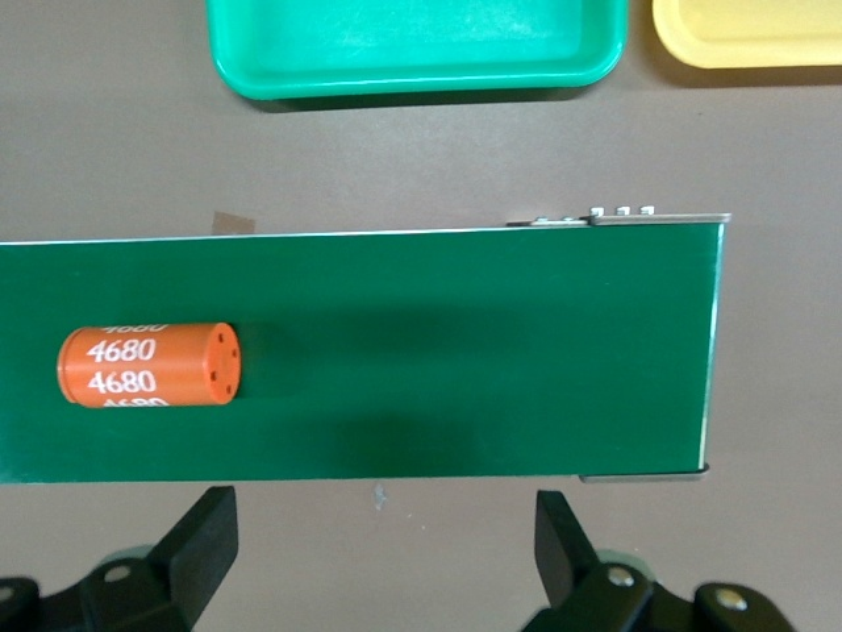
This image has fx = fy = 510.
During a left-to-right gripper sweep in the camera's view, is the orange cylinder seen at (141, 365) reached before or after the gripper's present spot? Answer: before
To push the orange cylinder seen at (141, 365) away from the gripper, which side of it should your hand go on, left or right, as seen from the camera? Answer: right
